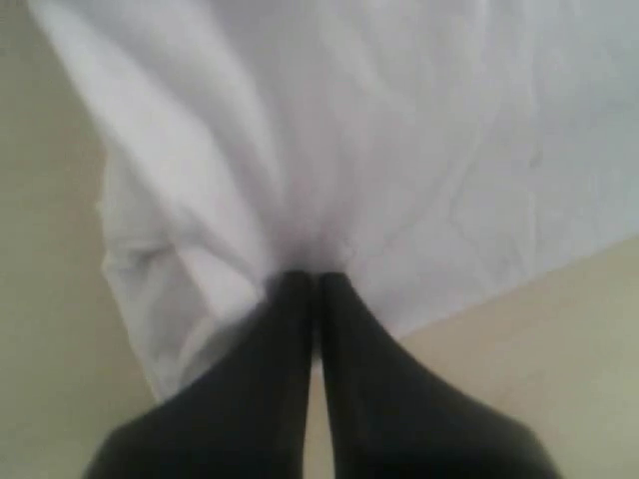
I wonder if the spot at pixel <337, 332> is further away from the camera than the spot at pixel <142, 281>.
No
I wonder if the spot at pixel <65, 260> is further away from the camera than the spot at pixel <291, 357>.
Yes
I wonder if the spot at pixel <535, 320> is further away from the camera than the spot at pixel <58, 248>.
Yes
how far the spot at pixel <291, 357> from the spot at pixel <58, 248>
Roughly 2.4 inches
Find out if the spot at pixel <63, 351> is farther than 3 inches from the camera
Yes
